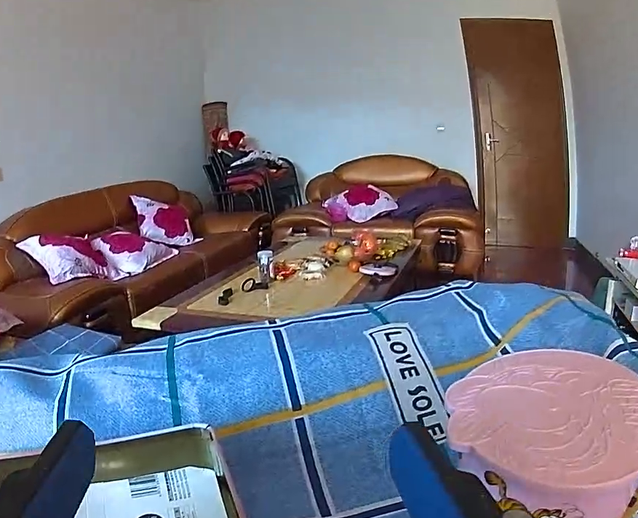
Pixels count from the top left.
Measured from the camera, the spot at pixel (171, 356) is 0.3m away.
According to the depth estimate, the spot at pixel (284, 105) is 4.2m from the camera.
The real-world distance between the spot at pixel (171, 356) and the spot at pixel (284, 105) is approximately 4.2m.
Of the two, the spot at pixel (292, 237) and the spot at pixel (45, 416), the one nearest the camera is the spot at pixel (45, 416).
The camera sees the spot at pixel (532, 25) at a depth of 3.5m.
